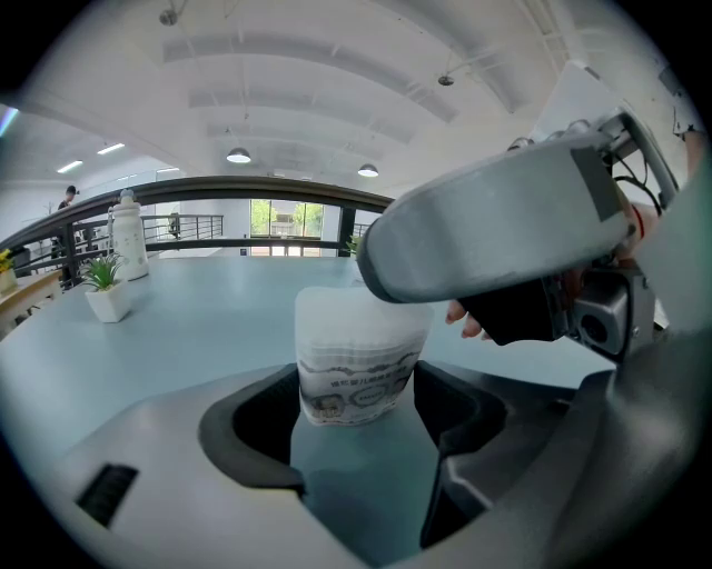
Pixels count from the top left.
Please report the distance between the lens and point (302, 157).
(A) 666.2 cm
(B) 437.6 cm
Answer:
B
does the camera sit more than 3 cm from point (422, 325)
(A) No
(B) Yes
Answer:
B
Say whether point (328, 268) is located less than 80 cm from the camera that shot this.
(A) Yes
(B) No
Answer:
A
